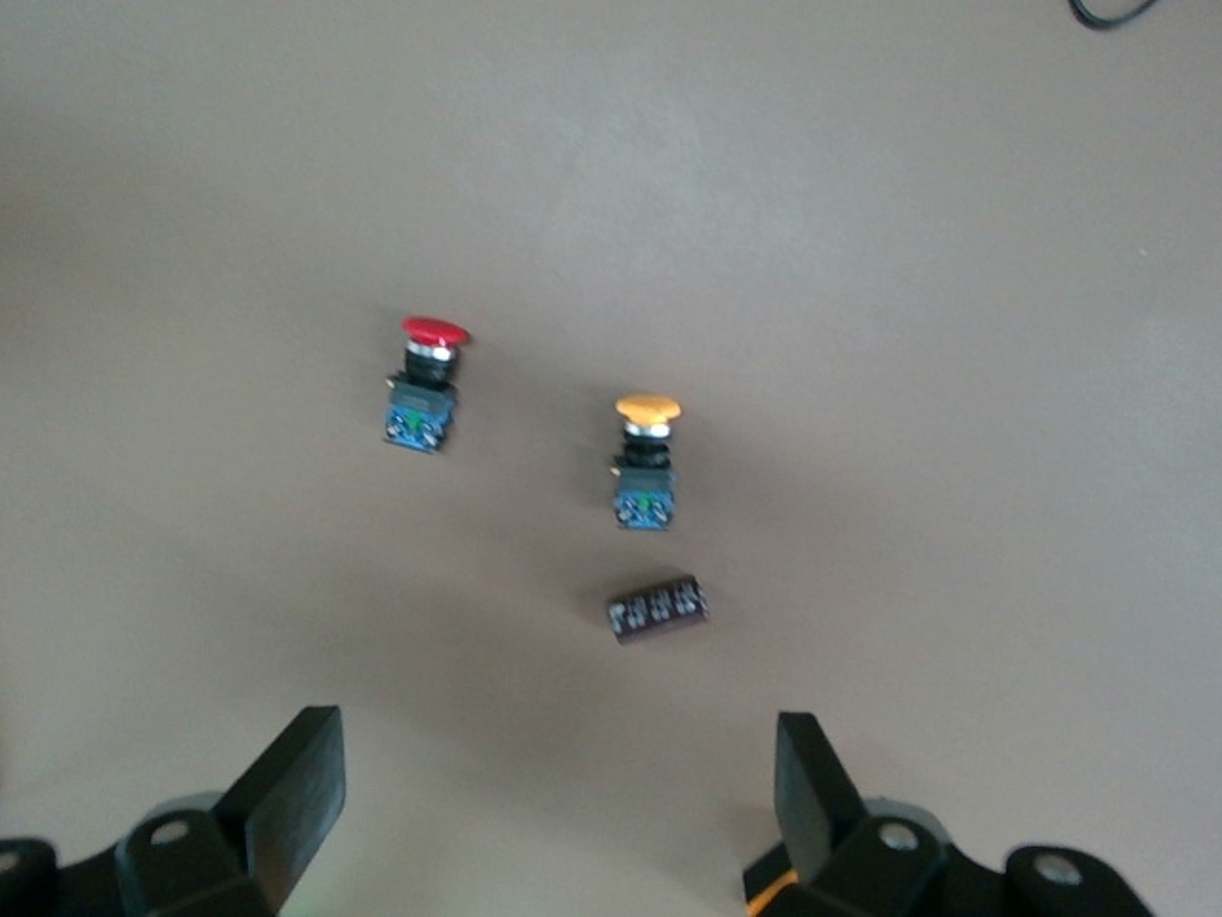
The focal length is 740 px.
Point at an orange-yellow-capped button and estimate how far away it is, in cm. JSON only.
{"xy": [642, 409], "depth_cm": 44.5}
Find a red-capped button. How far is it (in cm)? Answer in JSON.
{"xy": [430, 333], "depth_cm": 43.8}
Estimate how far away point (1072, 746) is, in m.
0.513
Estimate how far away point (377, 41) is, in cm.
42.8
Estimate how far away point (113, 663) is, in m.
0.536
